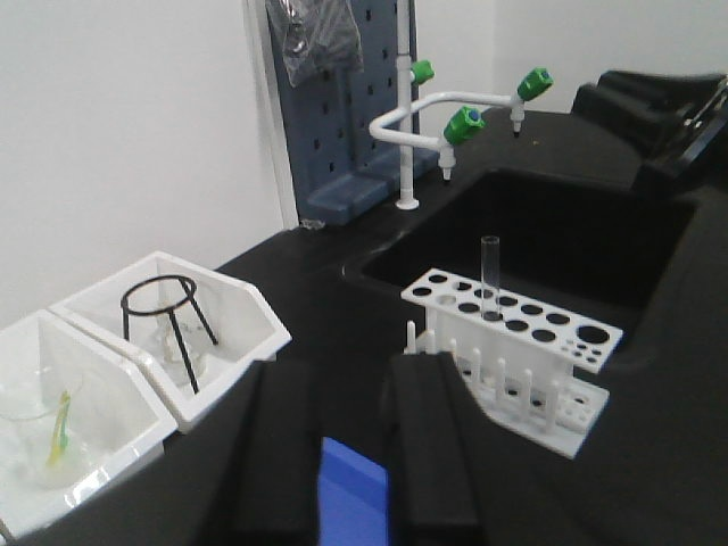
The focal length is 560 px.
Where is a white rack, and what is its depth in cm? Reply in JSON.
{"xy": [519, 332], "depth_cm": 56.9}
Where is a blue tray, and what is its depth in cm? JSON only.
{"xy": [352, 494], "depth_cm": 52.7}
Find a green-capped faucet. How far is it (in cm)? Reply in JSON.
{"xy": [462, 120], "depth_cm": 77.2}
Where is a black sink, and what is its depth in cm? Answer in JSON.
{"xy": [546, 233], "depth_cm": 113.4}
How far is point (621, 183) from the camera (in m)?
1.080
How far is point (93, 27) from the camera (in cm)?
68.3
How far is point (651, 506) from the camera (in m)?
0.499
